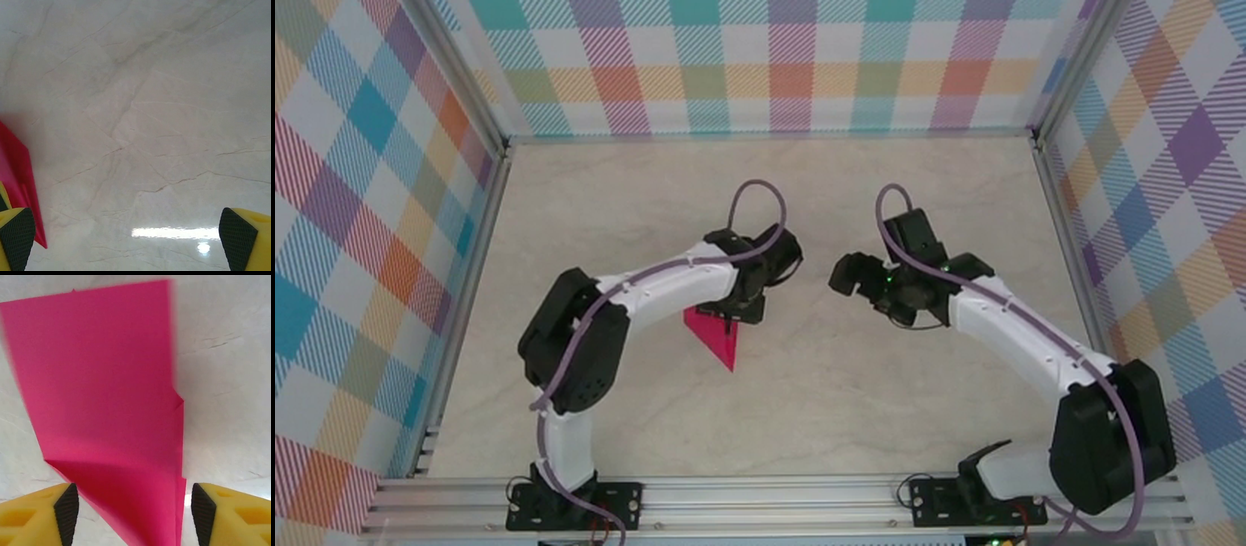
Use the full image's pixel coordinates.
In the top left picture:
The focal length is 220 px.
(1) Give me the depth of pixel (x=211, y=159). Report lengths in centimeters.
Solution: 18.5
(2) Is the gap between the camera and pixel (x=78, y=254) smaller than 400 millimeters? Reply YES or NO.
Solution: YES
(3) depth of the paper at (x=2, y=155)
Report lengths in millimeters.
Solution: 286
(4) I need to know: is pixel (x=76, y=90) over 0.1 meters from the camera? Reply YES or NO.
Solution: YES
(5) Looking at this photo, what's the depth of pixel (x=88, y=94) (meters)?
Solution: 0.229
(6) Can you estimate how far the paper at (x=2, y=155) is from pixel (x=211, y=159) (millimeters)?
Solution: 261
